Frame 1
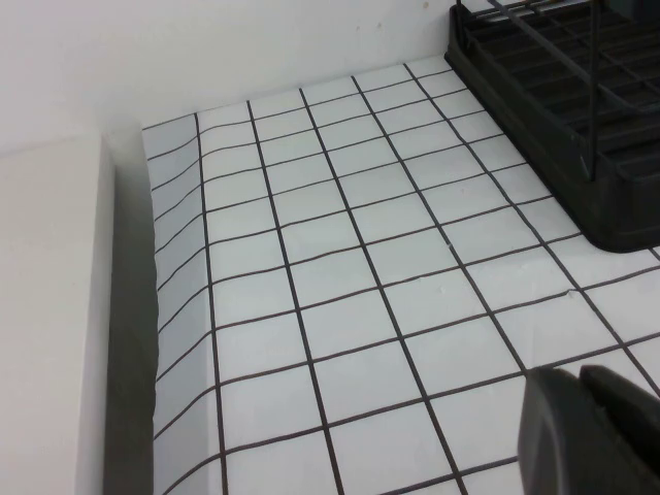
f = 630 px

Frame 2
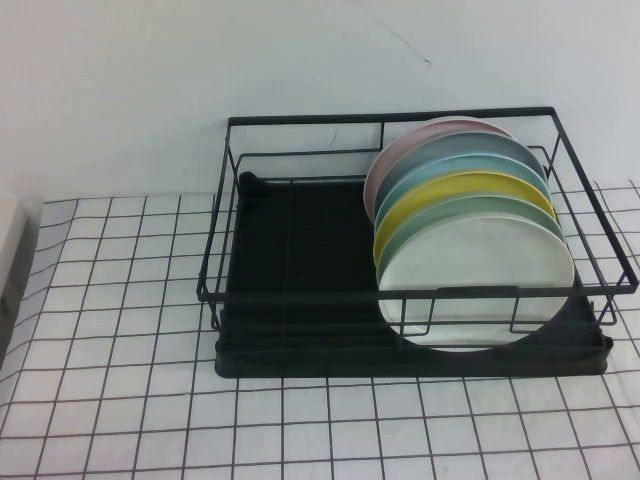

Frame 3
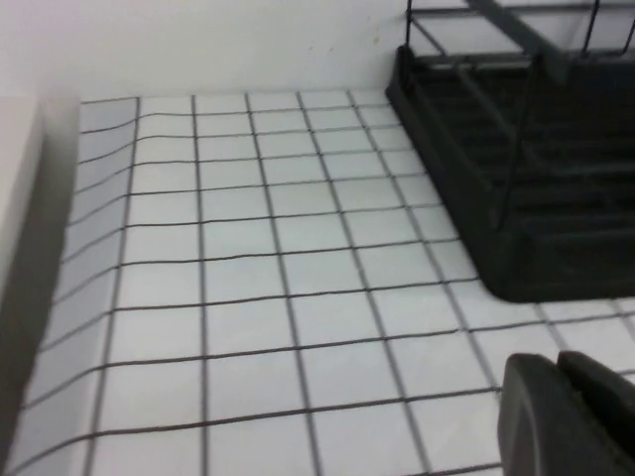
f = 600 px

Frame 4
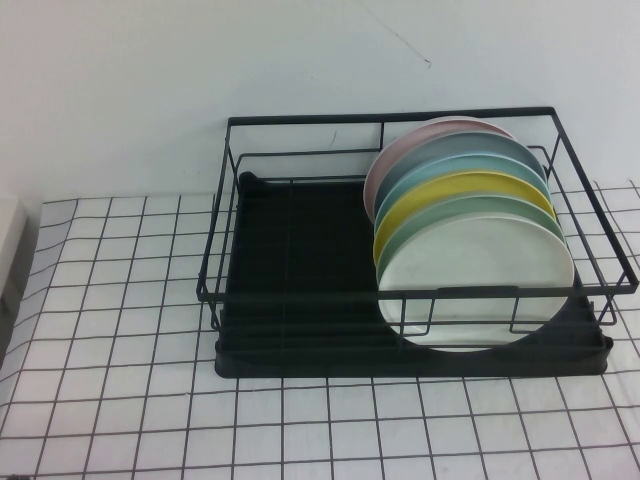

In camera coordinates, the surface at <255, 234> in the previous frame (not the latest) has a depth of 416 mm.
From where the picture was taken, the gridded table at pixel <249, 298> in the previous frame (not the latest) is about 366 mm away.
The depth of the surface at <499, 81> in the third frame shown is 591 mm.
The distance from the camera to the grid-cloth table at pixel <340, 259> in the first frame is 397 mm.
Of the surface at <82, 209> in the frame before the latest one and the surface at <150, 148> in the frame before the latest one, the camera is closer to the surface at <82, 209> in the frame before the latest one.
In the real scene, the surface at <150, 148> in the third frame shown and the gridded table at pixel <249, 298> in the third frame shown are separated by 195 mm, point to point.
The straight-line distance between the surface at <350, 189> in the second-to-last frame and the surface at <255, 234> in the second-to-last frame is 94 mm.
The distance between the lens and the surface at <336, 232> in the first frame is 418 mm.
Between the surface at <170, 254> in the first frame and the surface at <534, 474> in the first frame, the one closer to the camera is the surface at <534, 474> in the first frame.
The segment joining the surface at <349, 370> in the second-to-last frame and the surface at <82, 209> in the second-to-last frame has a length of 225 mm.
